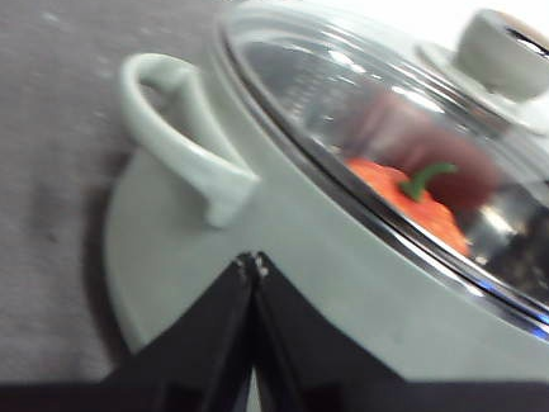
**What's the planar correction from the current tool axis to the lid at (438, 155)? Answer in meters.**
right 0.102 meters, down 0.039 meters

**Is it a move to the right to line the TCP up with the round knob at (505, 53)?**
yes

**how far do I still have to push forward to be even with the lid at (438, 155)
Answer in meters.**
around 0.182 meters

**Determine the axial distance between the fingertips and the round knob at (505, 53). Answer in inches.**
around 4.7 inches

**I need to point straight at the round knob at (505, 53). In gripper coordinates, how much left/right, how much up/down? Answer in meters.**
right 0.103 meters, up 0.028 meters

